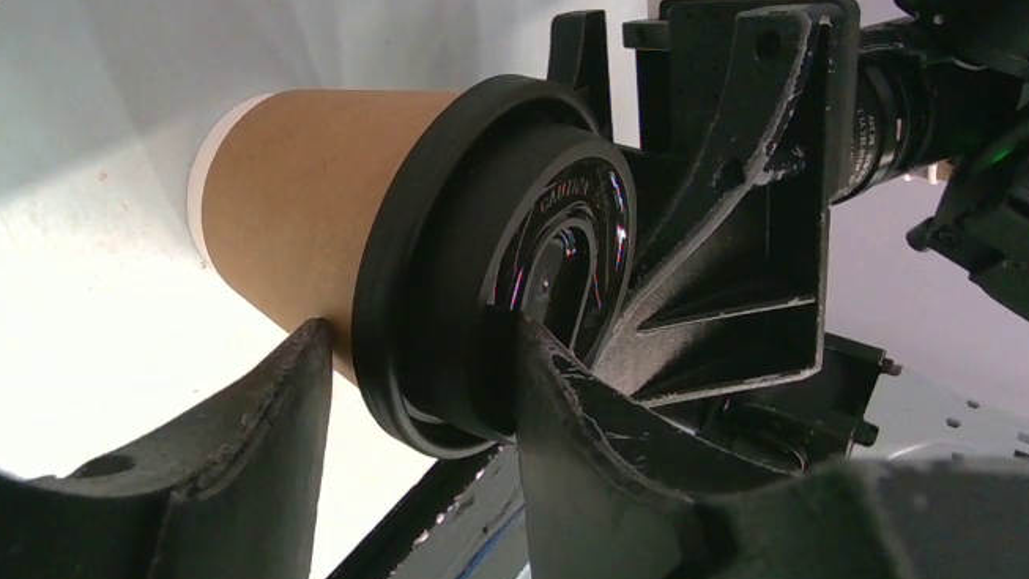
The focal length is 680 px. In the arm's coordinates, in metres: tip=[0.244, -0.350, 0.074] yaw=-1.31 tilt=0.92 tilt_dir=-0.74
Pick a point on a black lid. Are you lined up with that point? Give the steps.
Black lid: at (464, 297)
Spot straight below the gripper: (229, 240)
Error right in the image ≈ -0.009 m (as if seen from straight overhead; perspective puts the point's pixel right of the landing spot)
Error up in the image ≈ 0.020 m (as if seen from straight overhead; perspective puts the point's pixel below the landing spot)
Image right, in the arm's axes = (cos(yaw), sin(yaw)) = (cos(-1.31), sin(-1.31)) = (0.258, -0.966)
Image up, in the arm's axes = (-sin(yaw), cos(yaw)) = (0.966, 0.258)
Move = error right × image right + error up × image up = -0.009 × (0.258, -0.966) + 0.020 × (0.966, 0.258) = (0.017, 0.014) m
New position = tip + move = (0.244, -0.350) + (0.017, 0.014) = (0.261, -0.336) m
Distance to move = √(0.017² + 0.014²) = 0.022 m
Lined up (within 0.02 m)? 0.022 ≥ 0.02, so no
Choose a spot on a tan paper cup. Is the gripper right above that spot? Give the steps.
Tan paper cup: at (306, 210)
Spot straight below the gripper: (229, 240)
Error right in the image ≈ -0.013 m (as if seen from straight overhead; perspective puts the point's pixel right of the landing spot)
Error up in the image ≈ 0.027 m
Image right, in the arm's axes = (cos(yaw), sin(yaw)) = (cos(-1.31), sin(-1.31)) = (0.258, -0.966)
Image up, in the arm's axes = (-sin(yaw), cos(yaw)) = (0.966, 0.258)
Move = error right × image right + error up × image up = -0.013 × (0.258, -0.966) + 0.027 × (0.966, 0.258) = (0.023, 0.020) m
New position = tip + move = (0.244, -0.350) + (0.023, 0.020) = (0.267, -0.330) m
Distance to move = √(0.023² + 0.020²) = 0.030 m
Lined up (within 0.02 m)? 0.030 ≥ 0.02, so no
